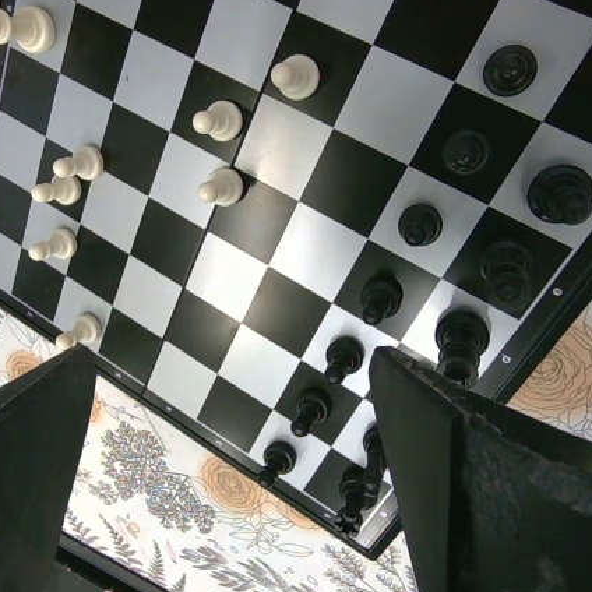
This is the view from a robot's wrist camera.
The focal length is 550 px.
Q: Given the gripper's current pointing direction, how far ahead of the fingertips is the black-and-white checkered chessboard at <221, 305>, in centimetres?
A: 7.7
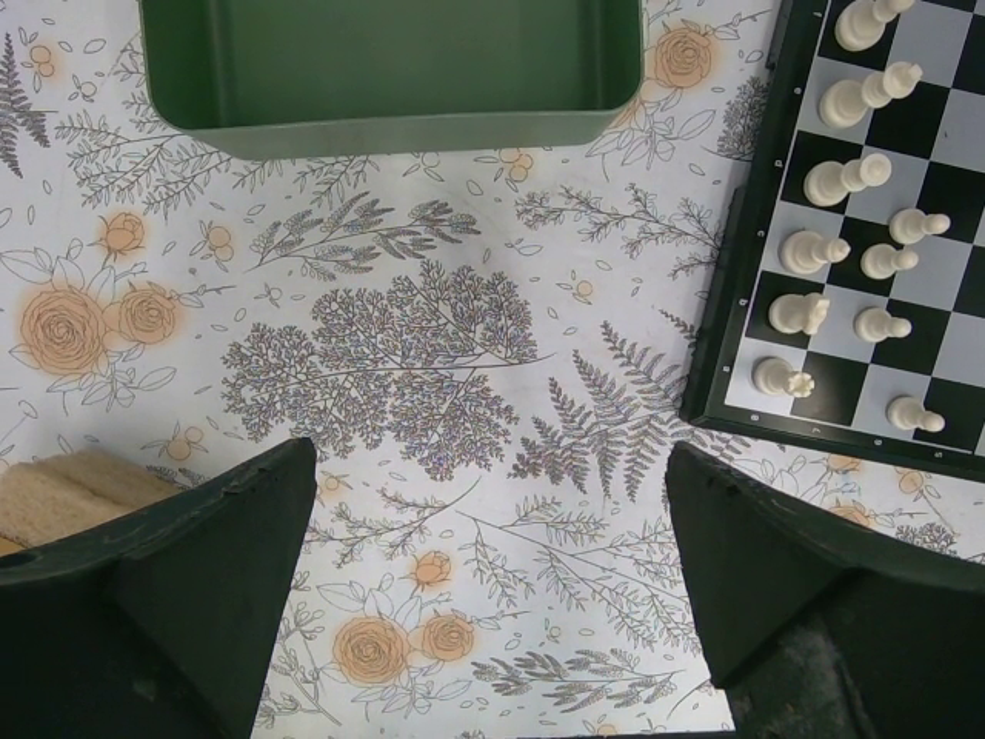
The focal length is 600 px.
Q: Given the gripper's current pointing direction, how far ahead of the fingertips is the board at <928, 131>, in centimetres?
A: 17.7
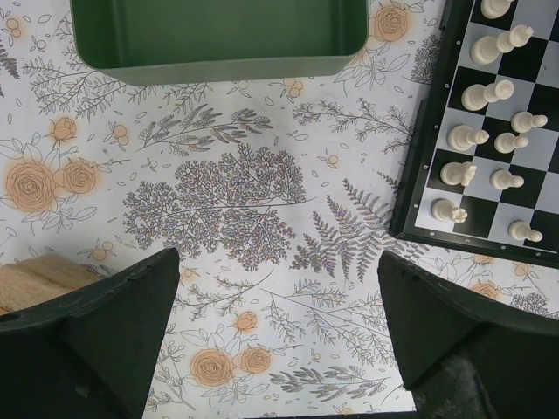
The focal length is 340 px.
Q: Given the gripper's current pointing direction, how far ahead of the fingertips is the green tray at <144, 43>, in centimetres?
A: 18.8
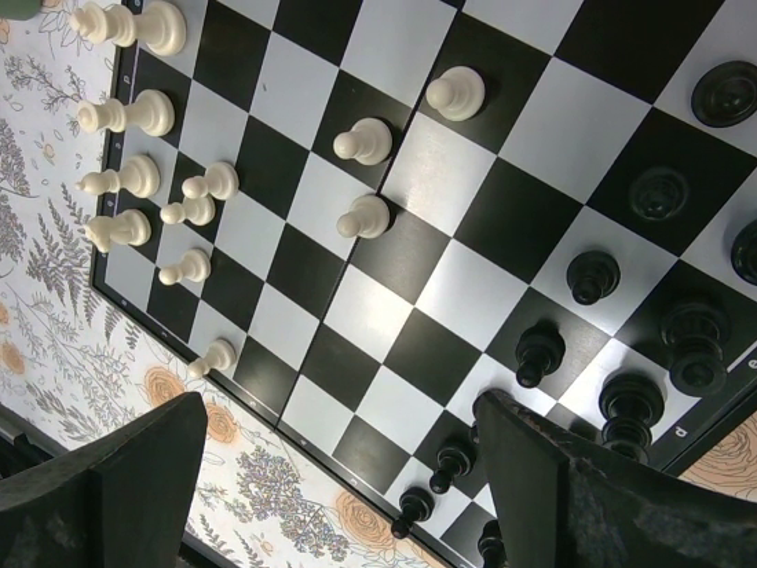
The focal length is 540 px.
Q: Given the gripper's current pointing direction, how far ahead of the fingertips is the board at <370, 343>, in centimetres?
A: 6.3
